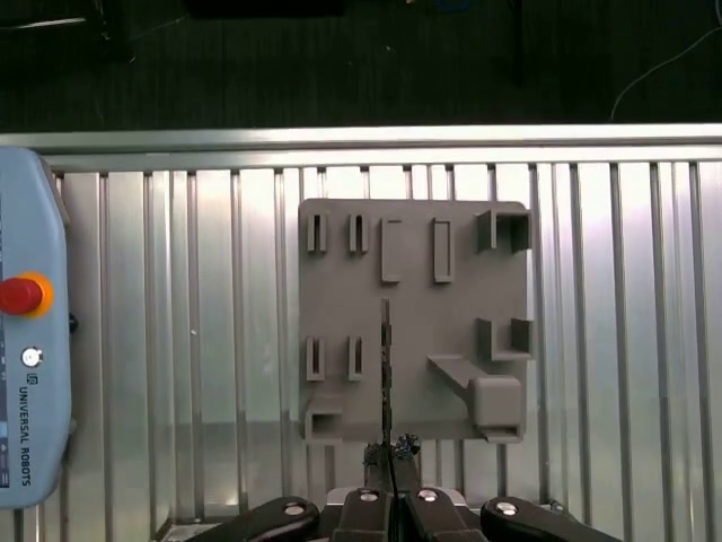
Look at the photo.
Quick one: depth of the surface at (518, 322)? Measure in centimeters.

Roughly 39.4 cm.

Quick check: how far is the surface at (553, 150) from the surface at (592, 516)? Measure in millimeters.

Estimated: 346 mm.

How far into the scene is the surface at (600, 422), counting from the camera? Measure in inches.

About 16.4 in.

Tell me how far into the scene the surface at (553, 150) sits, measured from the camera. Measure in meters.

About 0.421 m.

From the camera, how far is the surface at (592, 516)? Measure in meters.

It's 0.415 m away.

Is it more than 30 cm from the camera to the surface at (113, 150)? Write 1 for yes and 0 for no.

1

